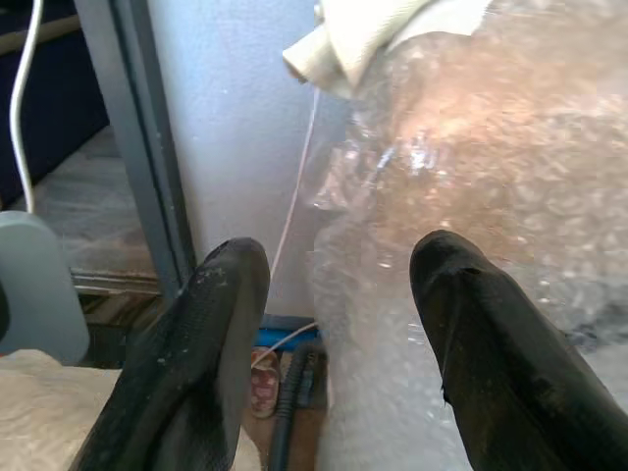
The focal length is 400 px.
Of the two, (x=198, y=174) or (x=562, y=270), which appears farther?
(x=198, y=174)

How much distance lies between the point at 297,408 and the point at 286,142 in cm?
55.2

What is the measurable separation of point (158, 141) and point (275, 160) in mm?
215

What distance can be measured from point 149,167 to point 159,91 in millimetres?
141

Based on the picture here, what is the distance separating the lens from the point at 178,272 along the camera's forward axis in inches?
35.39

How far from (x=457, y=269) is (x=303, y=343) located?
87.6 cm

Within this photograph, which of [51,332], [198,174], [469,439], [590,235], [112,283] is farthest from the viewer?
[112,283]

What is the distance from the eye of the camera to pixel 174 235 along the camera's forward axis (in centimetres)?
84.3

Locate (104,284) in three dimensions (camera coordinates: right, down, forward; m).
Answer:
(-0.595, 0.138, 1.121)

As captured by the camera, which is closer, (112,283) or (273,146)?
(273,146)

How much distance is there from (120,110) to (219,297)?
709 mm

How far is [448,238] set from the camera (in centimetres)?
9.6

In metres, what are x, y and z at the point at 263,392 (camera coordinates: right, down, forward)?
(-0.116, 0.336, 0.860)

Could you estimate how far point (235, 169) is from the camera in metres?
0.81

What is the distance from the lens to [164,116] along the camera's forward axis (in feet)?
2.34

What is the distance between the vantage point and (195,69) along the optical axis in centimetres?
68.7

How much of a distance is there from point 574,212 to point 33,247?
1.344 feet

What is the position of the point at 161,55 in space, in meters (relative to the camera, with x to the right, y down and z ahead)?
(-0.259, -0.297, 0.664)

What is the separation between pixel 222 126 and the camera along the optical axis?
0.75 m

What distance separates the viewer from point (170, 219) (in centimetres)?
81.9

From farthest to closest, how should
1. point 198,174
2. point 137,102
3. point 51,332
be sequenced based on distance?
point 198,174 > point 137,102 > point 51,332

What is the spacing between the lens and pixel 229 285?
0.07 meters

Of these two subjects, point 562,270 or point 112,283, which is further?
point 112,283
